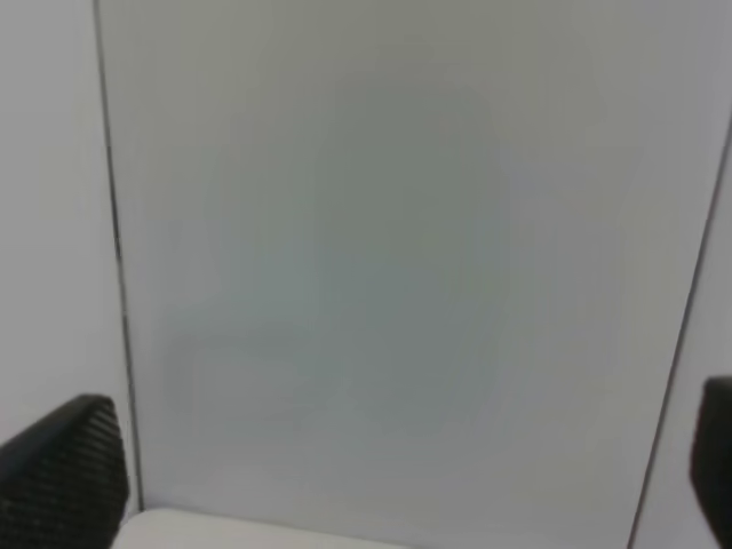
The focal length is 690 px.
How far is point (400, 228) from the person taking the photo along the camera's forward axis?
1.644 feet

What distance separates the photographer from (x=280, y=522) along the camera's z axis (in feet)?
1.937

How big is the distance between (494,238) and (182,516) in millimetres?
349

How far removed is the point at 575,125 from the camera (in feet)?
1.495

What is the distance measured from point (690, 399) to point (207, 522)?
1.279 ft

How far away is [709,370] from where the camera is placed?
493 millimetres

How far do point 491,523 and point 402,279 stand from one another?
0.694ft

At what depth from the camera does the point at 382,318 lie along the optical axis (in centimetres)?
52.8

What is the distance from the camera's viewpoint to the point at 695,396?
1.633 ft

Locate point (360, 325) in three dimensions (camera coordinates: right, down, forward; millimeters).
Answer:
(-3, 43, 533)

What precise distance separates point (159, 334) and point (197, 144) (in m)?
0.161

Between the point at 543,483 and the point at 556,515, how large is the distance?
0.029 m

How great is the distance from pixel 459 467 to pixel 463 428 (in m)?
0.034

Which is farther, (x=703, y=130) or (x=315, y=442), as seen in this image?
(x=315, y=442)

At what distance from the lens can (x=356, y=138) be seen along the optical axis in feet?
1.590

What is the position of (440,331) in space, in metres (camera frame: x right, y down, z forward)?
(0.058, 0.046, 0.522)

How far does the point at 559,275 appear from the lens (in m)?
0.493

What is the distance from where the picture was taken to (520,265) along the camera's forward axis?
49.6 centimetres

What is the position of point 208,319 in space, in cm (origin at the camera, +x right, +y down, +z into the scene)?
(-12.4, 4.0, 55.5)
